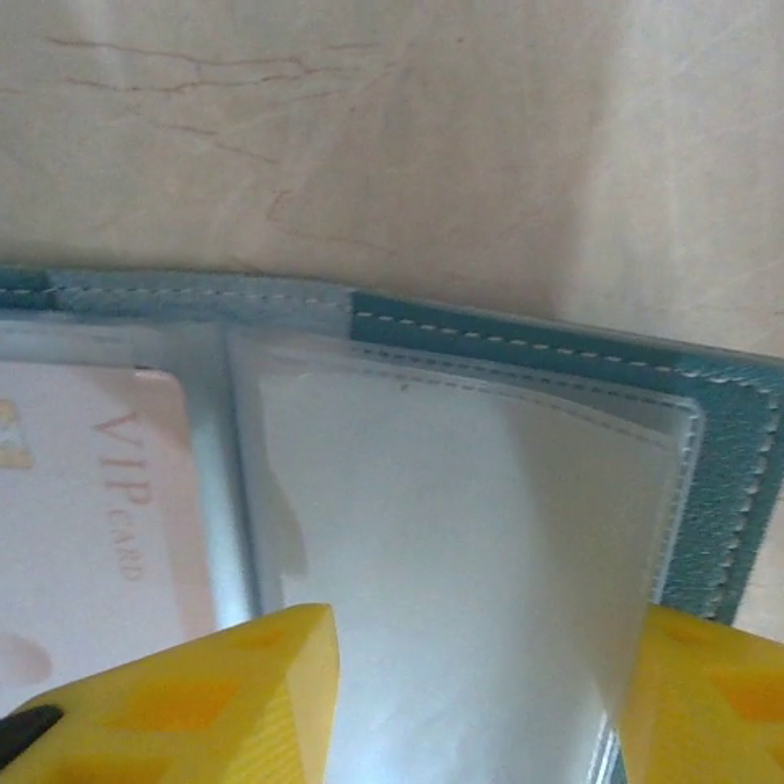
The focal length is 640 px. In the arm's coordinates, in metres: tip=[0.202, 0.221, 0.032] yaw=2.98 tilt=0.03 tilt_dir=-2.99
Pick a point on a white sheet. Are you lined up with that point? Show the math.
White sheet: pixel (469, 507)
Spot straight below the gripper: (468, 573)
Gap right in the image ≈ 0.000 m
Gap up in the image ≈ 0.012 m
Image right, in the arm's axes = (cos(yaw), sin(yaw)) = (cos(2.98), sin(2.98)) = (-0.987, 0.161)
Image up, in the arm's axes = (-sin(yaw), cos(yaw)) = (-0.161, -0.987)
Move = gap right * image right + gap up * image up = 0.000 * (-0.987, 0.161) + 0.012 * (-0.161, -0.987) = (-0.002, -0.012) m
Goal = tip + move = (0.202, 0.221) + (-0.002, -0.012) = (0.200, 0.209) m
Distance to move = sqrt((-0.002)^2 + (-0.012)^2) = 0.012 m
Lined up (within 0.02 m)? 0.012 < 0.02, so yes
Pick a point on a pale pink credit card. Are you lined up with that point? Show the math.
Pale pink credit card: pixel (77, 507)
Spot straight below the gripper: (468, 573)
Gap right in the image ≈ -0.062 m
Gap up in the image ≈ 0.013 m
Image right, in the arm's axes = (cos(yaw), sin(yaw)) = (cos(2.98), sin(2.98)) = (-0.987, 0.161)
Image up, in the arm's axes = (-sin(yaw), cos(yaw)) = (-0.161, -0.987)
Move = gap right * image right + gap up * image up = -0.062 * (-0.987, 0.161) + 0.013 * (-0.161, -0.987) = (0.059, -0.023) m
Goal = tip + move = (0.202, 0.221) + (0.059, -0.023) = (0.261, 0.198) m
Distance to move = sqrt(0.059^2 + (-0.023)^2) = 0.063 m
Lined up (within 0.02 m)? 0.063 >= 0.02, so no
